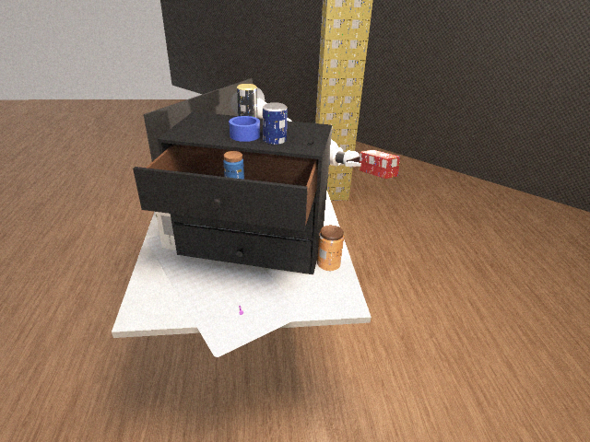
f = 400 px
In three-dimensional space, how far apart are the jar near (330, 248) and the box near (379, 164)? 34 centimetres
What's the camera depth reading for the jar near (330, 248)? 136 centimetres
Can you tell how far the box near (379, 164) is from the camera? 140 centimetres
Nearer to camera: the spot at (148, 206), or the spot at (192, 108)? the spot at (148, 206)
